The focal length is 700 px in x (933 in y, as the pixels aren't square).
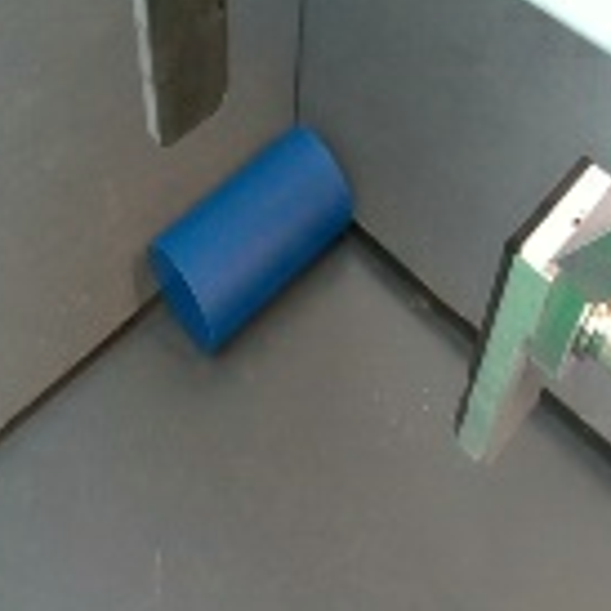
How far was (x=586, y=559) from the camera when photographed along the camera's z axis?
12.02 inches

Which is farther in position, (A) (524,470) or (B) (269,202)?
(B) (269,202)

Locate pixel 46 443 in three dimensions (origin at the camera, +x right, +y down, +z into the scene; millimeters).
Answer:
(-124, 50, 326)

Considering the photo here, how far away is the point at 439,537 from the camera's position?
309 millimetres

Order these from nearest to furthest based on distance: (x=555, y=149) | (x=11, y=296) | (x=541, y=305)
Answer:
(x=541, y=305) → (x=11, y=296) → (x=555, y=149)

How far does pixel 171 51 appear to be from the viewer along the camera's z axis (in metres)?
0.155

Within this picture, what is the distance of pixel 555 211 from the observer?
0.378 feet

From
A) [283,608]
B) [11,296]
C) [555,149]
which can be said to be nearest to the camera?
[283,608]

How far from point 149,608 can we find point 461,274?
195 millimetres

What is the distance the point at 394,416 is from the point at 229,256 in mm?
100

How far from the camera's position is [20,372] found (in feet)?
1.068

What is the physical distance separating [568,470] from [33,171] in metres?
0.274

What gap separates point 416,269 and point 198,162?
12.4 centimetres

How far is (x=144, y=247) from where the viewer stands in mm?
362

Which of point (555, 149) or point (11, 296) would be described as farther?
point (555, 149)

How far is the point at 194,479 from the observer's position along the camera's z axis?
31.9cm

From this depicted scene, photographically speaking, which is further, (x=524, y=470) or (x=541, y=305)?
(x=524, y=470)

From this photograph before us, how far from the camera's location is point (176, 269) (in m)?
0.352

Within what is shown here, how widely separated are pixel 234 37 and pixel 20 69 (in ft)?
0.382

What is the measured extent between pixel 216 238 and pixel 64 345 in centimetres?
8.4

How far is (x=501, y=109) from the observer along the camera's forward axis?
35.9 centimetres

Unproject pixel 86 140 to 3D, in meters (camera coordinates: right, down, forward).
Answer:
(-0.108, -0.061, 0.345)

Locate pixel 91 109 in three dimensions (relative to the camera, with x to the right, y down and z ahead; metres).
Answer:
(-0.106, -0.072, 0.346)
